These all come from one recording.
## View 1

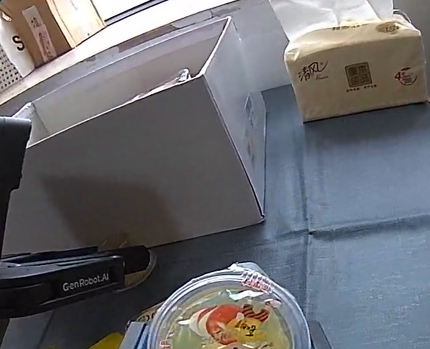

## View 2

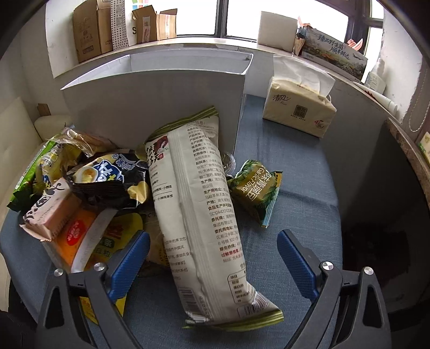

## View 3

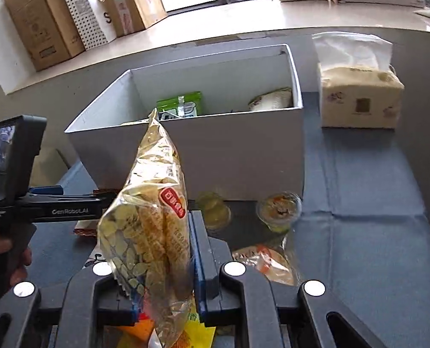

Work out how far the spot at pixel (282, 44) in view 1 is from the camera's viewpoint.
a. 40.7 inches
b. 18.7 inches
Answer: b. 18.7 inches
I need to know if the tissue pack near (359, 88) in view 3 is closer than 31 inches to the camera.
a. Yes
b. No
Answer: a. Yes
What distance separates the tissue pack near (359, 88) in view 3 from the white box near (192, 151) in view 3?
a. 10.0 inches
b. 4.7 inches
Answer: a. 10.0 inches
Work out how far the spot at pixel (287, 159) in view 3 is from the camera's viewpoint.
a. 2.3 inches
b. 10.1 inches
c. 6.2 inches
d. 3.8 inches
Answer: b. 10.1 inches
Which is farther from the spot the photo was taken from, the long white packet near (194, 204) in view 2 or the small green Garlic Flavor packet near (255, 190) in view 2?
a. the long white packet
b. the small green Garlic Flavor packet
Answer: b. the small green Garlic Flavor packet
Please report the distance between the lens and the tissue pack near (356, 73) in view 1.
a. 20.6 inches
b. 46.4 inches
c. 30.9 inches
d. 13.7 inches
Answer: d. 13.7 inches
